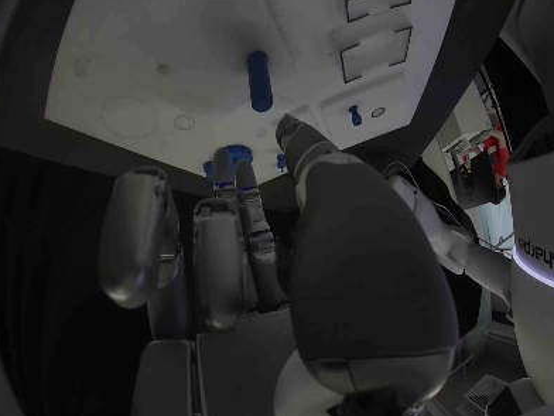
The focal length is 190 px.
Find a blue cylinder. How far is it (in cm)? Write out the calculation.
Location: (256, 62)
Opposite edges: (256, 51), (263, 110)
Size in pixels = sqrt((263 - 256)**2 + (110 - 51)**2) = 59 px
Actual size ~ 4.0 cm
Depth = focal length * actual size / size in pixels = 190 * 4.0 / 59 = 12.9 cm
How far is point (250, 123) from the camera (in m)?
0.226
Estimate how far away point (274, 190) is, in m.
0.513
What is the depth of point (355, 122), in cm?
22.9
